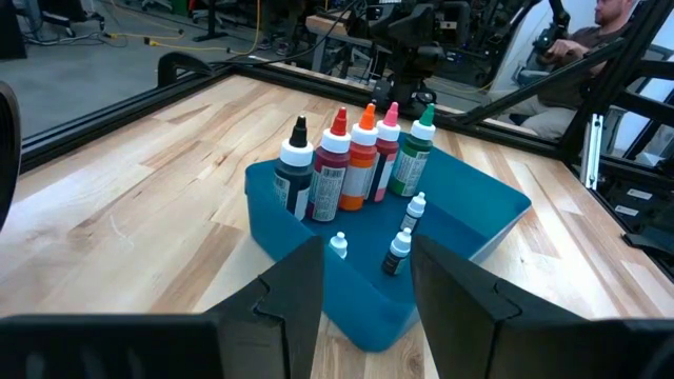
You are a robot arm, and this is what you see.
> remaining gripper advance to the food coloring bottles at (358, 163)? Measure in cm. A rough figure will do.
25 cm
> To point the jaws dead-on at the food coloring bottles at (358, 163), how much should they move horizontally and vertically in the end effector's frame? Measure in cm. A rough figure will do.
1 cm to the right / 4 cm down
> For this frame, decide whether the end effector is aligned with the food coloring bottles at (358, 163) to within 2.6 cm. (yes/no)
no
